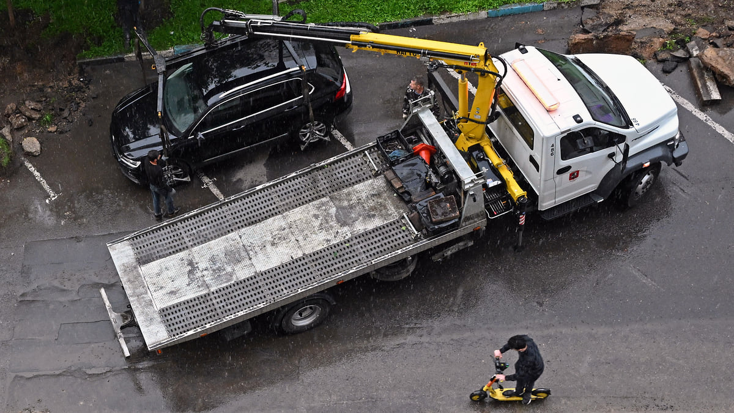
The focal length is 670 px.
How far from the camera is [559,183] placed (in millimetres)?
9453

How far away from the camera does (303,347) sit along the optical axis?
368 inches

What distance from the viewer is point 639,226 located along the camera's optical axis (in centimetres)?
1027

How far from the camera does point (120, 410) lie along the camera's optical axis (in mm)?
8938

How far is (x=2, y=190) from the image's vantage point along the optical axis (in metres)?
11.5

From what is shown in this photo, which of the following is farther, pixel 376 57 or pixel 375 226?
pixel 376 57

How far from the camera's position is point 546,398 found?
28.5 ft

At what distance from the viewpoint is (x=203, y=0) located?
46.1 ft

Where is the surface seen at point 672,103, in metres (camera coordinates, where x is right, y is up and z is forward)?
(4.50, 1.51, 9.85)

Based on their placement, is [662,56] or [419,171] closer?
[419,171]

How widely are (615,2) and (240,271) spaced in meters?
9.74

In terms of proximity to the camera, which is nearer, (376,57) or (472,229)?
(472,229)

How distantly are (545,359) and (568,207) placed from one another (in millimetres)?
2269

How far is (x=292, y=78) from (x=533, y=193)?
4187 millimetres

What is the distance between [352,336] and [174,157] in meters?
4.17

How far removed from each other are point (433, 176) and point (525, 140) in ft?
4.58

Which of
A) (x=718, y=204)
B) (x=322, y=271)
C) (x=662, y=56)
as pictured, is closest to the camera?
(x=322, y=271)

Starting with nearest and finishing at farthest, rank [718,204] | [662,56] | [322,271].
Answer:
[322,271] → [718,204] → [662,56]

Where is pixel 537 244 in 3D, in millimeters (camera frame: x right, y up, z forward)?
(2600, -579, 10203)

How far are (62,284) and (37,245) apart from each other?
1.01m

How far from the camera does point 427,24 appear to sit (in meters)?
13.7

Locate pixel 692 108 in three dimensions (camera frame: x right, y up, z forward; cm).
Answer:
(571, 171, 1171)

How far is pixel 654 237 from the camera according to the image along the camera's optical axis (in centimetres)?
1012
